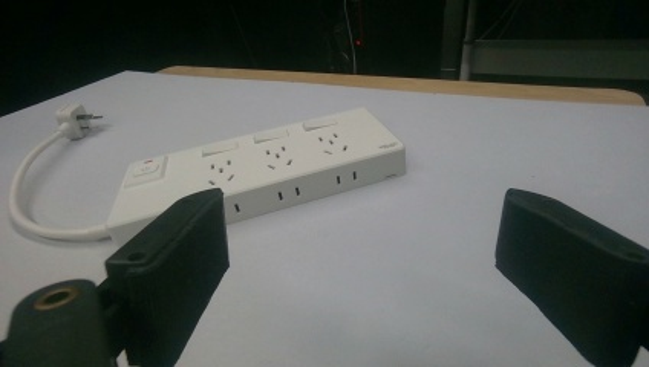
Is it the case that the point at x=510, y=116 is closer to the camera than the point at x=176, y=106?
Yep
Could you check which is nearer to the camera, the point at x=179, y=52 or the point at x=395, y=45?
point at x=179, y=52
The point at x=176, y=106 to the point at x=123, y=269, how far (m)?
0.45
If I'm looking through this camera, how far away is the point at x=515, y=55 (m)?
1.50
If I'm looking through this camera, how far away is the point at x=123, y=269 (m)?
0.06
